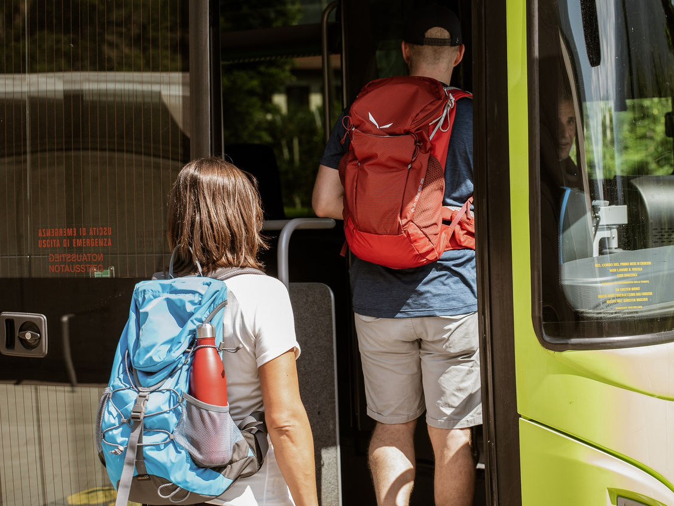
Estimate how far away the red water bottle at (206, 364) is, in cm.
402.2
